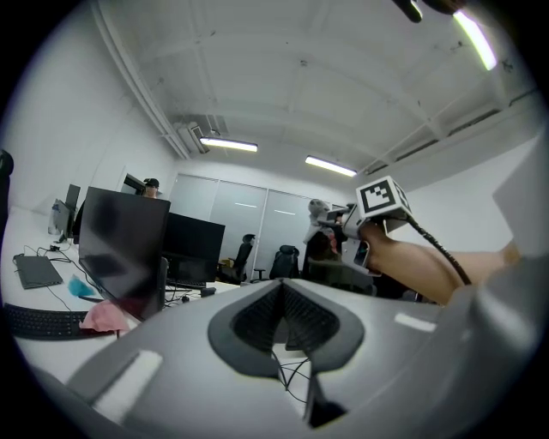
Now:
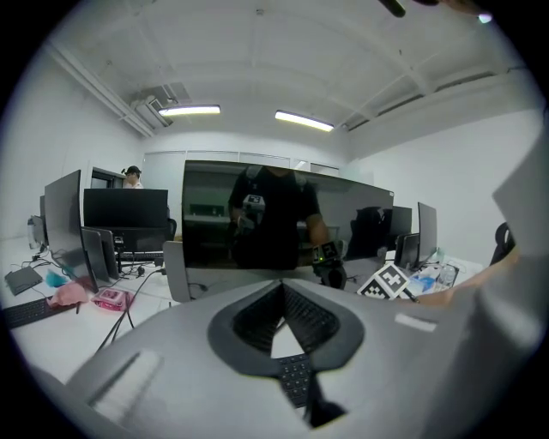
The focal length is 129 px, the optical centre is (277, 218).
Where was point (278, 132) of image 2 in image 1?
[307, 175]
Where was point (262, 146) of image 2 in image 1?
[290, 185]
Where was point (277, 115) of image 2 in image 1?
[307, 160]
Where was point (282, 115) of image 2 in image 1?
[312, 160]
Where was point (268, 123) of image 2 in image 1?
[299, 166]
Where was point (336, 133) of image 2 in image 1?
[358, 178]
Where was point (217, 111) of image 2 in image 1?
[254, 149]
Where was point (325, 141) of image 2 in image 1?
[348, 185]
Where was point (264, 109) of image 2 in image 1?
[296, 153]
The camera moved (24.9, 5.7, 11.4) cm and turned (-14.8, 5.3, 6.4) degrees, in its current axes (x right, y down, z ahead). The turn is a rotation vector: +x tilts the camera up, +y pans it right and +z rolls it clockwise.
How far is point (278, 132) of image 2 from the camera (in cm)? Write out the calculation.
Match in image 1: (307, 175)
Lens distortion: too large to triangulate
Depth by eye ≈ 271.8 cm
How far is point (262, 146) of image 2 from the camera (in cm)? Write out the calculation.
Match in image 1: (290, 185)
Lens distortion: too large to triangulate
Depth by eye ≈ 266.6 cm
